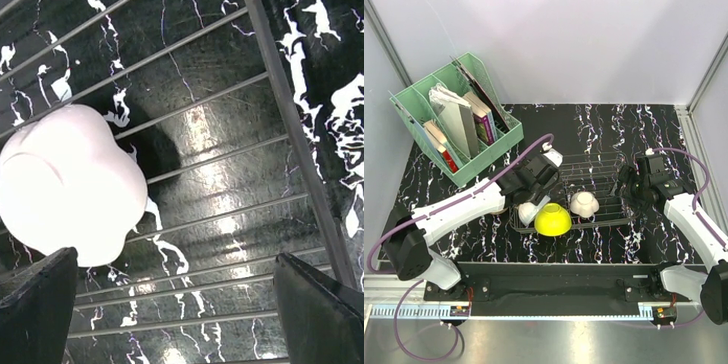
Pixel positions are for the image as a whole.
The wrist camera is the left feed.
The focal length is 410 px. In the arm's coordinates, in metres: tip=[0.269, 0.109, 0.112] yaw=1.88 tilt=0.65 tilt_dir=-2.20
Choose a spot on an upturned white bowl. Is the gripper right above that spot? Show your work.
Upturned white bowl: at (70, 184)
Going straight down, the gripper lands at: (247, 184)
Gap right in the image ≈ -0.076 m
Gap up in the image ≈ 0.009 m
Image right, in the arm's axes = (cos(yaw), sin(yaw)) = (cos(1.88), sin(1.88)) = (-0.304, 0.953)
Image up, in the arm's axes = (-sin(yaw), cos(yaw)) = (-0.953, -0.304)
Move = gap right · image right + gap up · image up = -0.076 · (-0.304, 0.953) + 0.009 · (-0.953, -0.304) = (0.015, -0.075) m
Target = tip + move = (0.269, 0.109) + (0.015, -0.075) = (0.284, 0.034) m
Length of the move = √(0.015² + (-0.075)²) = 0.076 m
Lined up (within 0.02 m)? 0.076 ≥ 0.02, so no
